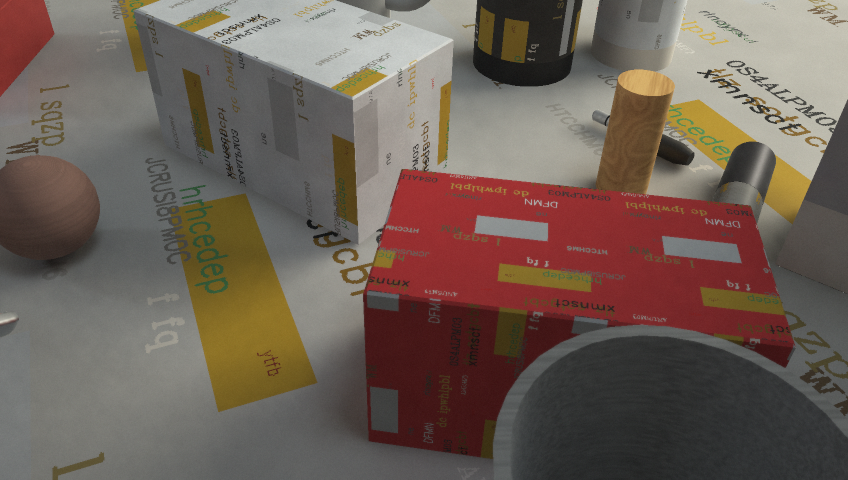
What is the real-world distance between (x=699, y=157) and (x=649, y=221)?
0.578ft

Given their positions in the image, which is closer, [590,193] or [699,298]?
[699,298]

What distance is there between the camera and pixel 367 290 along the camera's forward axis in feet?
0.662

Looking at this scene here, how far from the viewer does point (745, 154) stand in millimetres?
350

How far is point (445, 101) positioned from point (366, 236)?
0.071 meters

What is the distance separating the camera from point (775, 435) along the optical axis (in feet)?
0.492

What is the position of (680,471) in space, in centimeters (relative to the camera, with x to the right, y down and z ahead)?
(5.9, 5.4, 17.1)

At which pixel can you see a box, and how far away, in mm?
(301, 100), 295 mm

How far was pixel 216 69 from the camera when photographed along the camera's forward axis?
0.319 m

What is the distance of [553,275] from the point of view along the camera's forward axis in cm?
20.8

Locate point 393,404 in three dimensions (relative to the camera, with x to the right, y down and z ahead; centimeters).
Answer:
(-1.0, 5.1, 23.1)

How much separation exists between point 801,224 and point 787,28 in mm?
271

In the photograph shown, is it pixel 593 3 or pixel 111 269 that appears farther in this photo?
pixel 593 3

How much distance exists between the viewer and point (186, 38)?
0.320 m

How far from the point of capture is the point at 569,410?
0.523 feet

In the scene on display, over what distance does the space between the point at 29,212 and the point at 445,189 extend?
164mm

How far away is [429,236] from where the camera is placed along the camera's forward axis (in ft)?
0.723

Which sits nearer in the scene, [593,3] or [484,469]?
[484,469]
